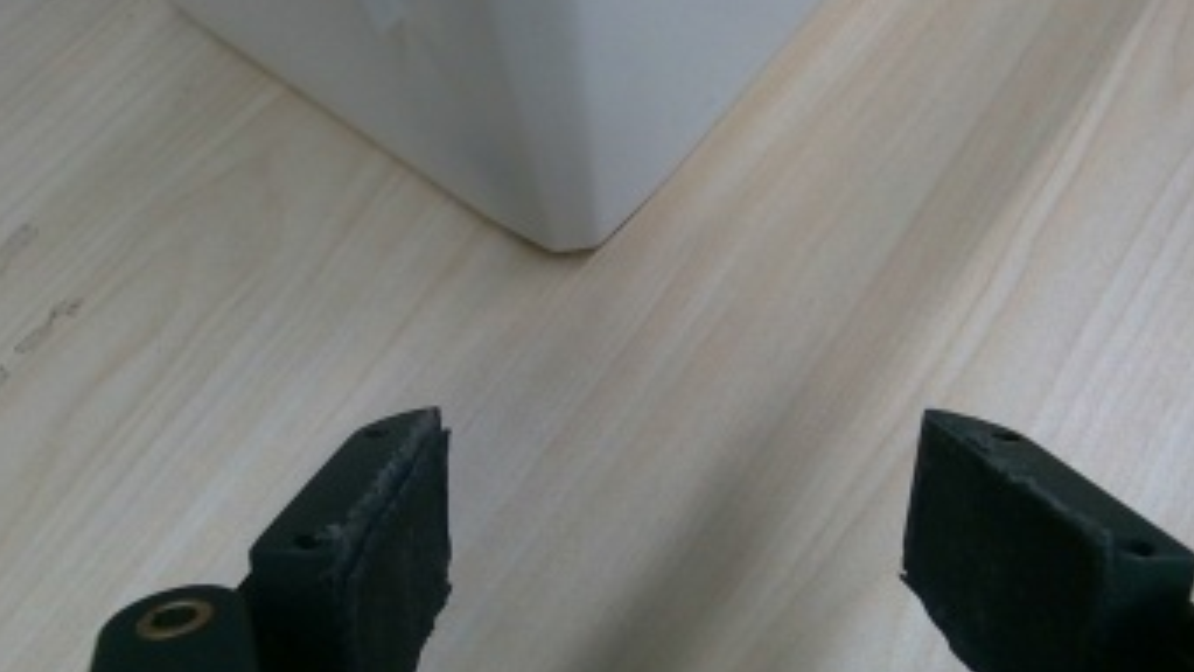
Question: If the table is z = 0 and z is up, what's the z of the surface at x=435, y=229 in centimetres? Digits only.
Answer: 0.0

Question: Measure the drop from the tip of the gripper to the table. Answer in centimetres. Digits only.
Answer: 5.2

